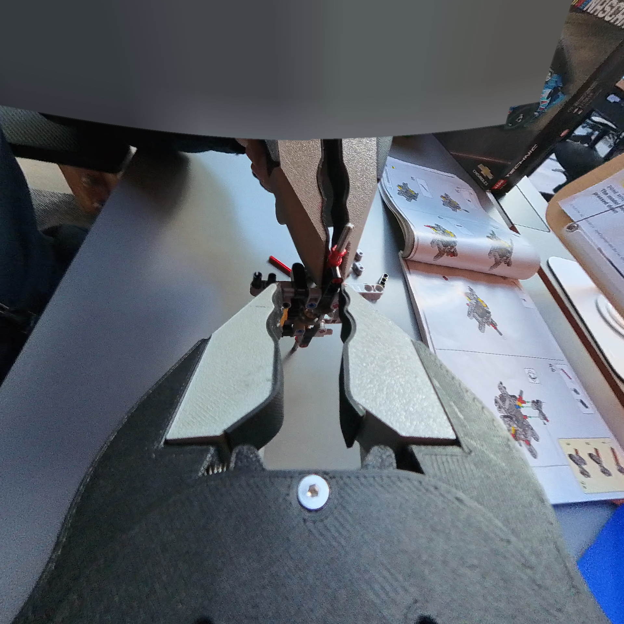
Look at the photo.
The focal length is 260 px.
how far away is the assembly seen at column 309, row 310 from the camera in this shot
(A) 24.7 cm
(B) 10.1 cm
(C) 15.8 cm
(C) 15.8 cm

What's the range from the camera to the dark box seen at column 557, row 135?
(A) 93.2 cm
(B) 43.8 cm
(B) 43.8 cm

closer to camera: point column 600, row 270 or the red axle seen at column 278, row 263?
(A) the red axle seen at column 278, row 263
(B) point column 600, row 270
(A) the red axle seen at column 278, row 263

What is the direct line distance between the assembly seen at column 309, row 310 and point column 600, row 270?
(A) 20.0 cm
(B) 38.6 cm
(B) 38.6 cm

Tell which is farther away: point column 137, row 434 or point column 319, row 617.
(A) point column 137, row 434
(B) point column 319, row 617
(A) point column 137, row 434

